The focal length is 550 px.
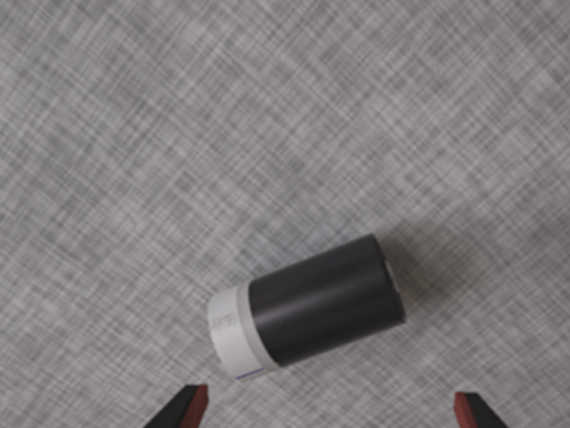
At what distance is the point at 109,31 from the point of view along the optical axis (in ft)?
0.603

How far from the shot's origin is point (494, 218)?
19.0 centimetres

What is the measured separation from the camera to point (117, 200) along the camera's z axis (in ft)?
0.659

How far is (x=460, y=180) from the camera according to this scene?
18.7 centimetres

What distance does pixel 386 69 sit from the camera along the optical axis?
0.179 metres

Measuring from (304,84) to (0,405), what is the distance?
0.594 ft

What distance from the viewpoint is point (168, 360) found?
22.0 cm

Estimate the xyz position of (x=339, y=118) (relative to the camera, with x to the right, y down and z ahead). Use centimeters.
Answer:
(1.9, -3.1, 18.5)

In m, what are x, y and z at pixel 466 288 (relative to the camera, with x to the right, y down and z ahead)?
(0.068, 0.028, 0.200)

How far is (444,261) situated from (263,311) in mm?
70

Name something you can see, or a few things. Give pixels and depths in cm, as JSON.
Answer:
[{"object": "battery", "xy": [306, 309], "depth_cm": 17.3}]

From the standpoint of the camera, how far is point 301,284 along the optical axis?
0.577ft

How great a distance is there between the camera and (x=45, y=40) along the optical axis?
18.6 cm
